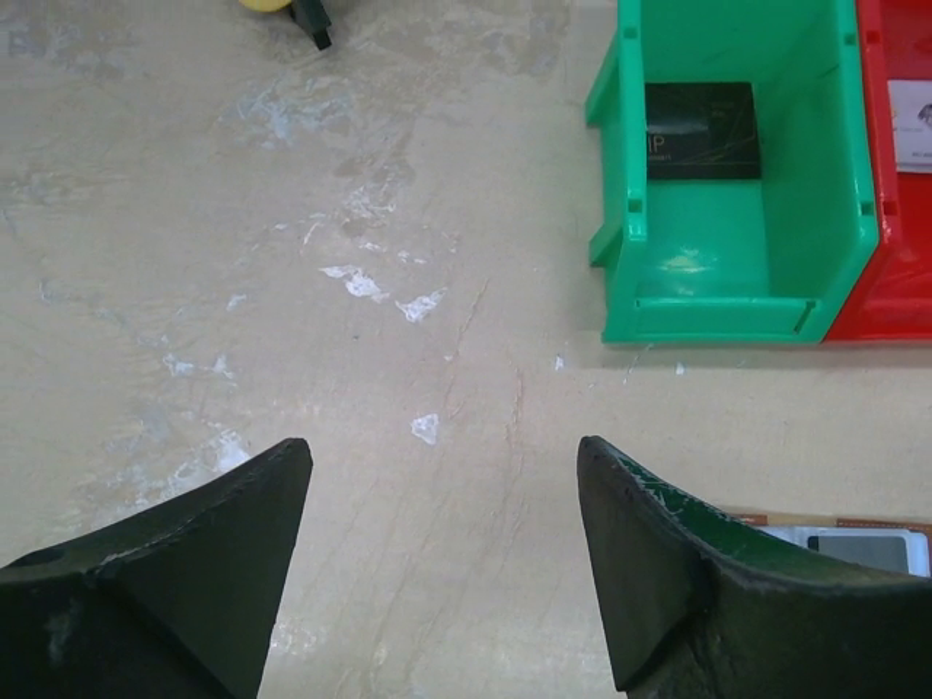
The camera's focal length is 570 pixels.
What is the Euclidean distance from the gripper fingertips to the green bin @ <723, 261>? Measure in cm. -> 26.2cm in a straight line.
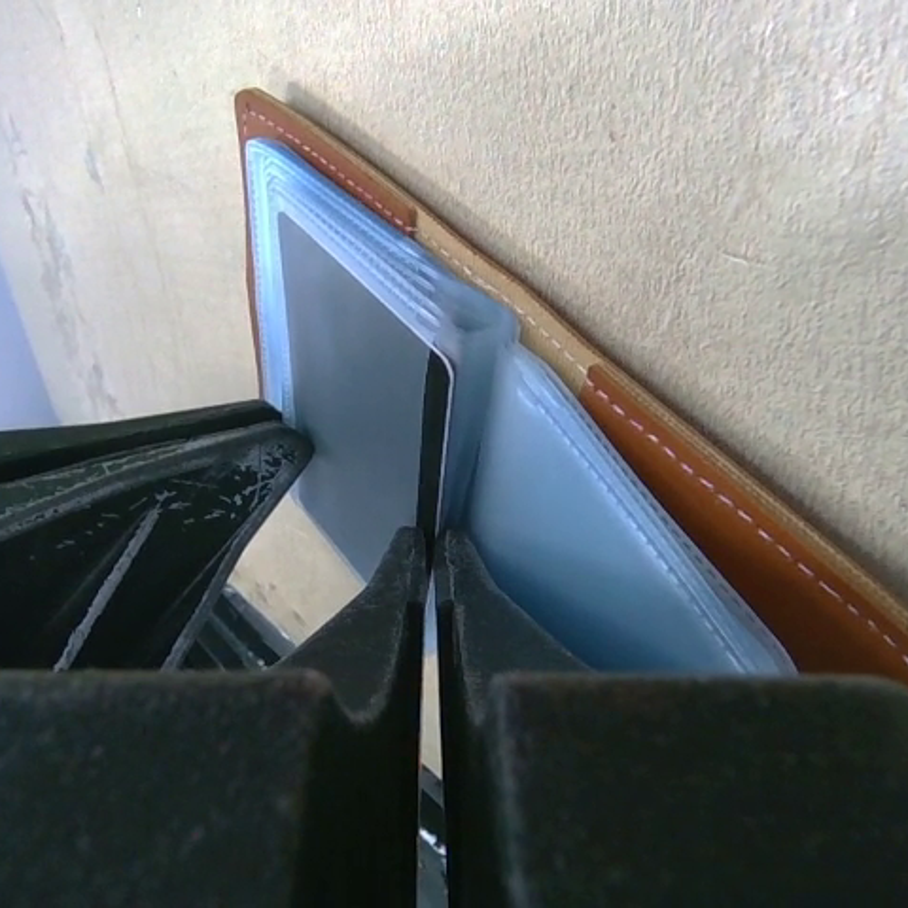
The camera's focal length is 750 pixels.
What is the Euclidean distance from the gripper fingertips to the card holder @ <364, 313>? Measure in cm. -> 4.8cm in a straight line.
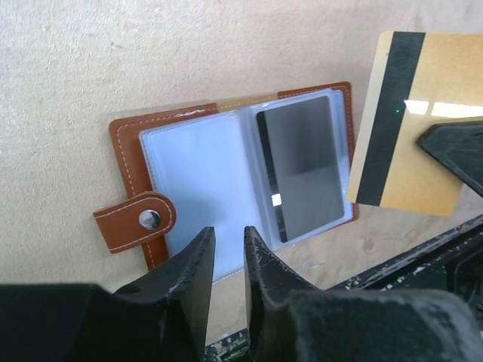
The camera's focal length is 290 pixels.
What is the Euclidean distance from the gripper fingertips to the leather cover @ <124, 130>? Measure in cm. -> 7.2cm in a straight line.
